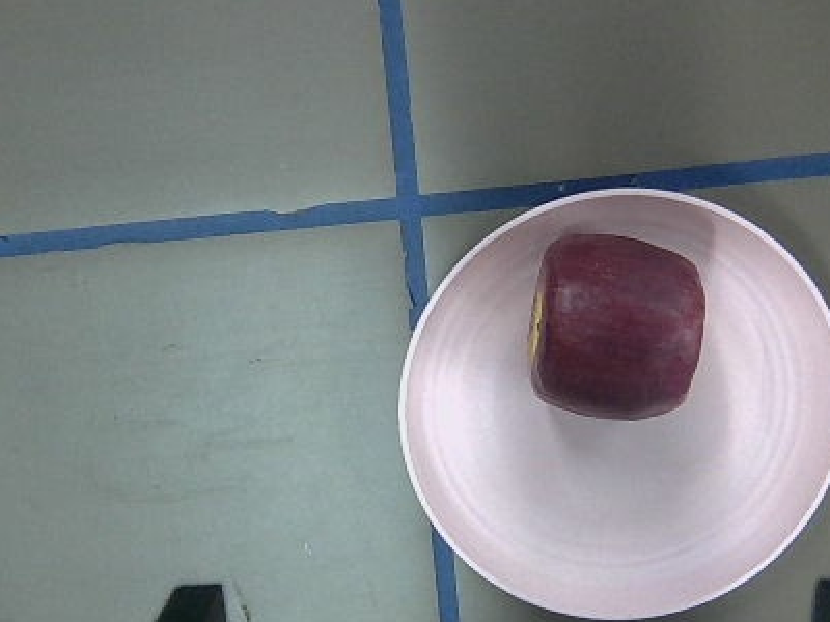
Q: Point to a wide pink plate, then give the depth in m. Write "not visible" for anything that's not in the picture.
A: (x=617, y=523), 0.463m
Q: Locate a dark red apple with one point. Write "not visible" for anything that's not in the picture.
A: (x=617, y=322)
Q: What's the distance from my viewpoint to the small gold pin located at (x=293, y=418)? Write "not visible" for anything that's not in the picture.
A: not visible
